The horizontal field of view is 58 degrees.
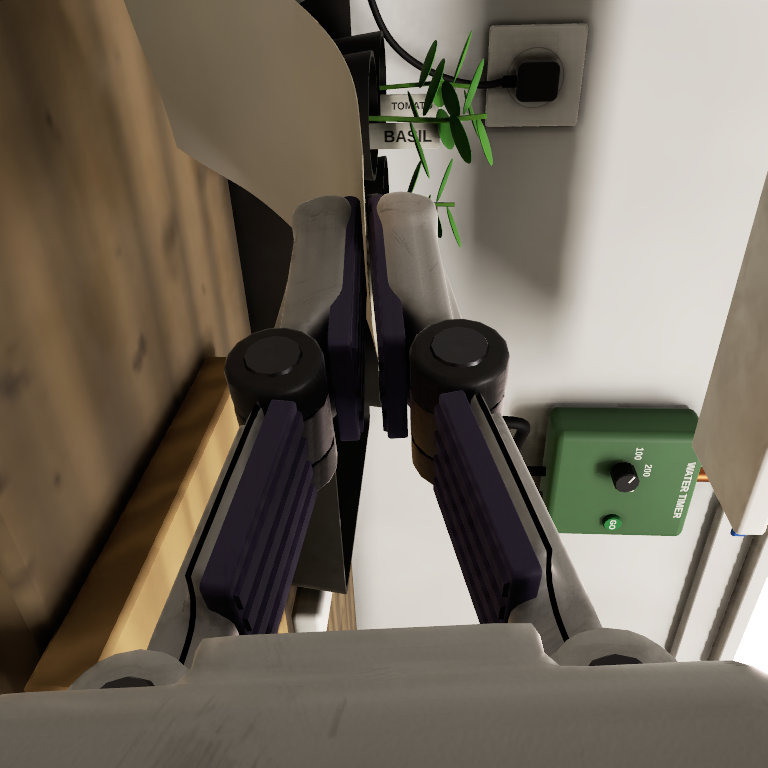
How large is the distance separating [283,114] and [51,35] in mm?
89

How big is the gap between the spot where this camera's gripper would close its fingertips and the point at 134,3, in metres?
0.108

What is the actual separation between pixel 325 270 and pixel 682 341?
2.388 feet

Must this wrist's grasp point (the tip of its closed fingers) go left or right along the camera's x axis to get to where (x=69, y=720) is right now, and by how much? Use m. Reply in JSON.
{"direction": "left", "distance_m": 0.022}

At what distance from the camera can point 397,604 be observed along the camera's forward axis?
3.394 ft

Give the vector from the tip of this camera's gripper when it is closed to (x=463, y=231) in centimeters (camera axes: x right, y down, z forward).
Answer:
(8.5, -13.7, 57.1)

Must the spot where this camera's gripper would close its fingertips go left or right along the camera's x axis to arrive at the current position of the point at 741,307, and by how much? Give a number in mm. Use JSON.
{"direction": "right", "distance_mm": 292}

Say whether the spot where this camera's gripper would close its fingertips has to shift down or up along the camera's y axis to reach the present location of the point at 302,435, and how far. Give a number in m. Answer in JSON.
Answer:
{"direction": "down", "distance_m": 0.027}

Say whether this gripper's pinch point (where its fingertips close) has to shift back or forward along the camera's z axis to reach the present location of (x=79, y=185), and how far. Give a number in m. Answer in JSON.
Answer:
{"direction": "forward", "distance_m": 0.080}

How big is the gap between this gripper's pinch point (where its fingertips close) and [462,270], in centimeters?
61.0

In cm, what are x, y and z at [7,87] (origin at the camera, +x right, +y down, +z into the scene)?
(-9.7, -7.7, 17.8)

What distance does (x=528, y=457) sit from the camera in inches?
34.01

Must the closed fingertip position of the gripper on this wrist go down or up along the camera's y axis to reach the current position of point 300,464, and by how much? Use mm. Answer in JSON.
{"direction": "down", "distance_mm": 31}

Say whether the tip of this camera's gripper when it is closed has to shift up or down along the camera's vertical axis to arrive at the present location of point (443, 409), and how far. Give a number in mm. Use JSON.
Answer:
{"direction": "down", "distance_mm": 23}

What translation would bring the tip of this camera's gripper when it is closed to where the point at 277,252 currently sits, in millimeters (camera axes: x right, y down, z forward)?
(-57, -55, 254)

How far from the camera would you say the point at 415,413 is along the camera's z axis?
0.352 ft

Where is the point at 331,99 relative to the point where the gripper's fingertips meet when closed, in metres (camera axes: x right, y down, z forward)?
(-0.007, -0.037, 0.001)

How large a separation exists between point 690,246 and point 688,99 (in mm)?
145

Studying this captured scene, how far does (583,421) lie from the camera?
2.575 feet

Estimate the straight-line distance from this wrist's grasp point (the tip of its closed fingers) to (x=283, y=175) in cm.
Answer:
6.7
